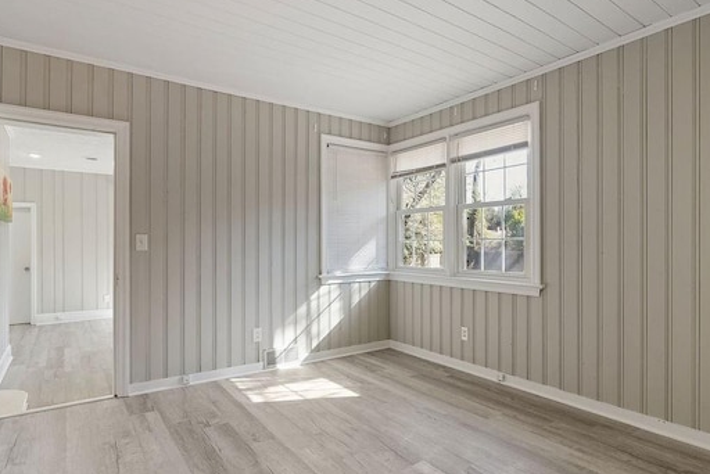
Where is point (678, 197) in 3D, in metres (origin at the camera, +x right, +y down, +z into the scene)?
(1.92, -0.23, 2.58)

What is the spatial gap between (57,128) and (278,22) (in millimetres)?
1751

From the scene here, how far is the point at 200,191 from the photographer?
3.53 metres

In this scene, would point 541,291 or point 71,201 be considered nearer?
point 541,291

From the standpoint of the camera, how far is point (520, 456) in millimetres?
2307

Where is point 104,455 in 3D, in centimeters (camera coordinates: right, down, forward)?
(-140, 122, 229)

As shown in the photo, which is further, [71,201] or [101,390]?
[71,201]

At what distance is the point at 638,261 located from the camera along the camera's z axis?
9.02 feet

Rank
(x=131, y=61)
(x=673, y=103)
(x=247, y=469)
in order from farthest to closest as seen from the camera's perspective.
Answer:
(x=131, y=61)
(x=673, y=103)
(x=247, y=469)

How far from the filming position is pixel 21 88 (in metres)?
2.84

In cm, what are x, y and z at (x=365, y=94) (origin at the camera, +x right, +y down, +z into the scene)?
(9, -128, 391)

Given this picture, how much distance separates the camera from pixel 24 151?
5.44m

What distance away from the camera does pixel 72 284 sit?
6751 millimetres

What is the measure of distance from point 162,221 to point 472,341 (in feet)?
9.22

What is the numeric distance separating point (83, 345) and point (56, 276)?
2.37 meters

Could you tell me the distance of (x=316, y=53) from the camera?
9.96 ft

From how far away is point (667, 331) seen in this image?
8.56 feet

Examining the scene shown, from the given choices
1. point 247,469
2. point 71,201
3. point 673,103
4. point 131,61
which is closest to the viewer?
point 247,469

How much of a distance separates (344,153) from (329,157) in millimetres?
204

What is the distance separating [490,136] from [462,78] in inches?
21.9

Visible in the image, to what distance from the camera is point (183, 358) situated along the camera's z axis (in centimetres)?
343

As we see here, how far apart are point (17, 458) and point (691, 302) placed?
392 centimetres
